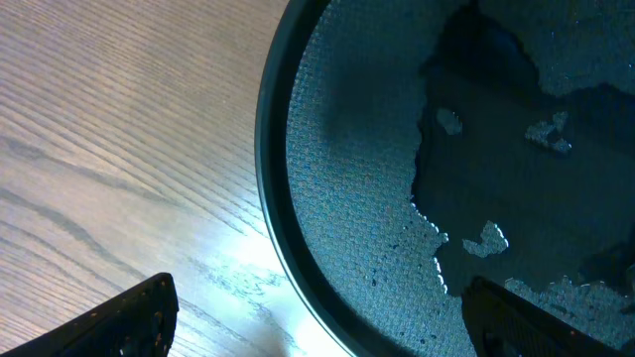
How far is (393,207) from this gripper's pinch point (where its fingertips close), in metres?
0.138

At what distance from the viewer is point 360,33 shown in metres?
0.210

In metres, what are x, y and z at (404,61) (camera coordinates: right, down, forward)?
(0.055, -0.077, 0.210)

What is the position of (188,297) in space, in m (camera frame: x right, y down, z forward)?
(-0.103, 0.092, 0.248)

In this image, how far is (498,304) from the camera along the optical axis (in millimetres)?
77

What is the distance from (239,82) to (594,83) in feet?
0.757

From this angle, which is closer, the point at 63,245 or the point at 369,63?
the point at 369,63

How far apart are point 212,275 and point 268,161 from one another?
0.101 meters

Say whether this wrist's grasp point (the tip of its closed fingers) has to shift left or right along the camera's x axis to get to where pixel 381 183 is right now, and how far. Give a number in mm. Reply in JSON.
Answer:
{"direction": "right", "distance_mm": 42}

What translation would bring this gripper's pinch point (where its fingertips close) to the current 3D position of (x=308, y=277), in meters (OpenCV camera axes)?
(-0.008, 0.035, 0.130)

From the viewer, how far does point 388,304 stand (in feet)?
0.760

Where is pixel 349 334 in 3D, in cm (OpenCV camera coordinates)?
(2.0, 11.1, 22.8)

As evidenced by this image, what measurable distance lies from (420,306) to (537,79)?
0.561 ft

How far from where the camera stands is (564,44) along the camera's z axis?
200 millimetres

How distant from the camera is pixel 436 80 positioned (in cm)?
21.0

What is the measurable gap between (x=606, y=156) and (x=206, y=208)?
10.74 inches

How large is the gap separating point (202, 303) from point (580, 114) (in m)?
0.296

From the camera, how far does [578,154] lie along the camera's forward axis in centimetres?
20.7

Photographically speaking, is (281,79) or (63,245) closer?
(281,79)

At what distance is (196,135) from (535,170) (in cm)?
23.3

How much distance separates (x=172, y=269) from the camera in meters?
0.246

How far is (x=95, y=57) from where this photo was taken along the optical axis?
0.231m

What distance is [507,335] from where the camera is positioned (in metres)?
0.075

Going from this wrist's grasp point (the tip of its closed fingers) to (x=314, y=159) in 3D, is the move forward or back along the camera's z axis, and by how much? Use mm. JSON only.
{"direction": "forward", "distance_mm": 128}
